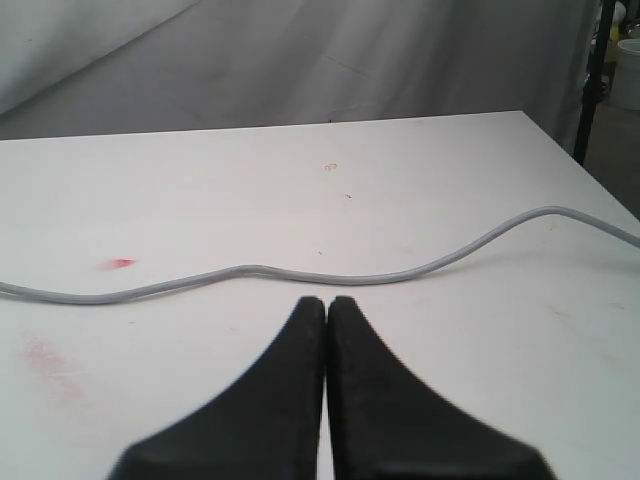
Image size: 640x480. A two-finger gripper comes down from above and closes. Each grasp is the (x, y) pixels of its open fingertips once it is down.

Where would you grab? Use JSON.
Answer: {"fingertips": [[487, 270], [498, 222]]}

